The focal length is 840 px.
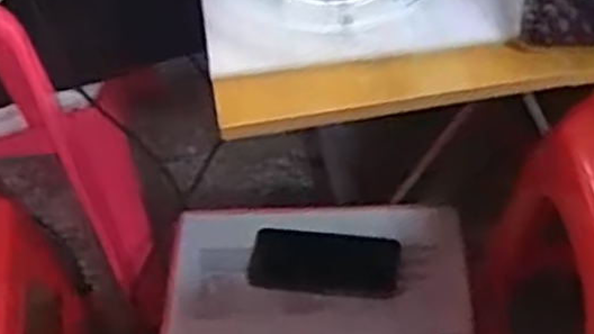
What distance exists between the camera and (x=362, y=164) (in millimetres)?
1291

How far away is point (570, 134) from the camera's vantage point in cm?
70.6

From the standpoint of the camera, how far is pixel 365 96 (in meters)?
0.687

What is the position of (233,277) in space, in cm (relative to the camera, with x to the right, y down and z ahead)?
(-6.9, 12.4, 95.6)

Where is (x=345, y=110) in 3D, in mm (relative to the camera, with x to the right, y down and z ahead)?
(41, -45, 685)

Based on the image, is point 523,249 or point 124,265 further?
point 124,265

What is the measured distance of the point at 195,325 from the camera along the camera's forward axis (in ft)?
2.918

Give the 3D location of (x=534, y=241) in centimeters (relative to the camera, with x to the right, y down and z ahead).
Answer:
(24.3, 7.6, 83.8)

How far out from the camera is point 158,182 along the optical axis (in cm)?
104.3

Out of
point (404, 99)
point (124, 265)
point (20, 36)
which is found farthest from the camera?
point (124, 265)

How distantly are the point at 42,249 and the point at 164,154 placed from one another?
195mm

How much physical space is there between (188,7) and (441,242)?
1.275 feet

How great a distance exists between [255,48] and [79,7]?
0.299 meters

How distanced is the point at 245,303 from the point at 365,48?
0.334 m

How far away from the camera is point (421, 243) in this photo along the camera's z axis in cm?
94.6

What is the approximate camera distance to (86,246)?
4.062ft

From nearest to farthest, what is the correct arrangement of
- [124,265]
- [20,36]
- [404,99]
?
[404,99], [20,36], [124,265]

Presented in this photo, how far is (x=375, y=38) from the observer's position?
0.733 m

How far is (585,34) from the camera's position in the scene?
0.675 meters

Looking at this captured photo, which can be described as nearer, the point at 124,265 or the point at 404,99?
the point at 404,99

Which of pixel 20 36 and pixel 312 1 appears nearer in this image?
pixel 312 1

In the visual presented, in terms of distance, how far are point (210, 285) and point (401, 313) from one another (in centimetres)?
21.3

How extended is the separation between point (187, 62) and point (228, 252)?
242 mm
